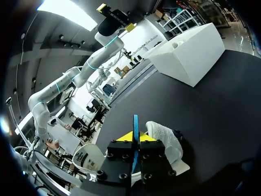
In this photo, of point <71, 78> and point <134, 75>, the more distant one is point <134, 75>.
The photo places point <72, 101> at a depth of 15.3 ft.
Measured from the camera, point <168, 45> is 1.6 ft away.
